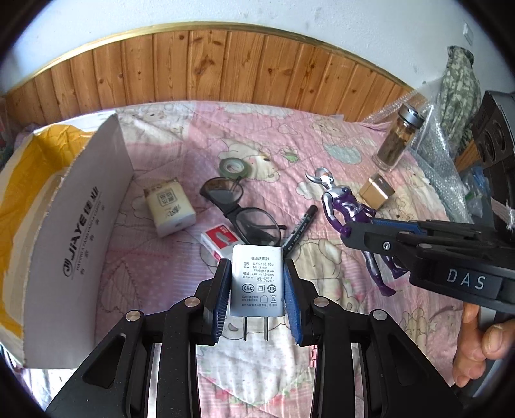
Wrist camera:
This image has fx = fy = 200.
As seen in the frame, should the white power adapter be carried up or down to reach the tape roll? Up.
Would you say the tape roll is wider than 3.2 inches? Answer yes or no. No.
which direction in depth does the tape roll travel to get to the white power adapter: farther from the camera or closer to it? Closer.
